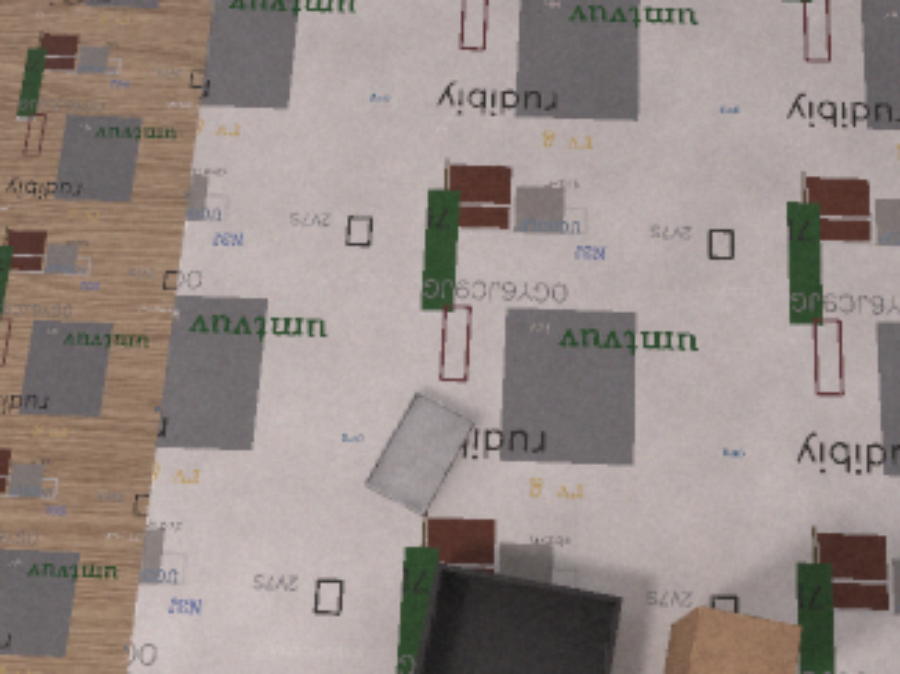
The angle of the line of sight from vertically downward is 18 degrees.
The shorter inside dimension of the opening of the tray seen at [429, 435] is 5 centimeters.
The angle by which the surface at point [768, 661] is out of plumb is 90 degrees.
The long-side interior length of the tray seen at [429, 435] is 8 centimeters.
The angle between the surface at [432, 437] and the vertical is 90 degrees.
